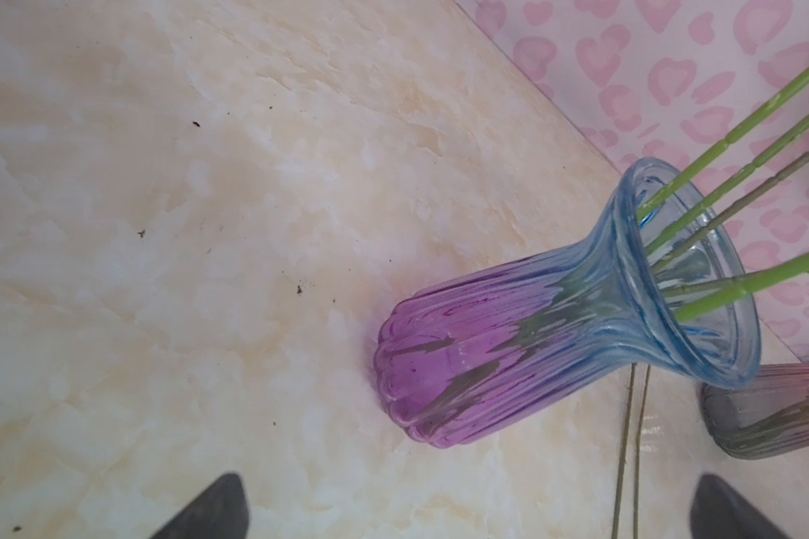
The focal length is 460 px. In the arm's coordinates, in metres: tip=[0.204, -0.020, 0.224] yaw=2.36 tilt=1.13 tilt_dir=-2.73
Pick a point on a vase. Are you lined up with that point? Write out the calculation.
Vase: pixel (516, 332)
Where the gripper would land if lowered vertically: (197, 523)
Offset right in the image: about 0.101 m
Offset up in the image: about 0.080 m
Image right, in the arm's axes = (cos(yaw), sin(yaw)) = (cos(2.36), sin(2.36)) = (-0.710, 0.704)
Image up, in the arm's axes = (-sin(yaw), cos(yaw)) = (-0.704, -0.710)
Move = offset right * image right + offset up * image up = 0.101 * (-0.710, 0.704) + 0.080 * (-0.704, -0.710) = (-0.128, 0.014) m
Goal = tip + move = (0.204, -0.020) + (-0.128, 0.014) = (0.076, -0.006) m
Distance to move = sqrt((-0.128)^2 + 0.014^2) = 0.129 m
Lined up (within 0.02 m)? 0.129 >= 0.02, so no
